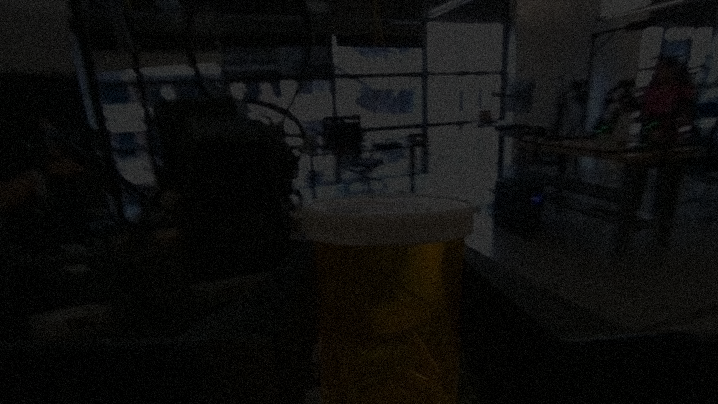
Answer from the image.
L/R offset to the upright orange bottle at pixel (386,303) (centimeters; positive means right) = -0.4
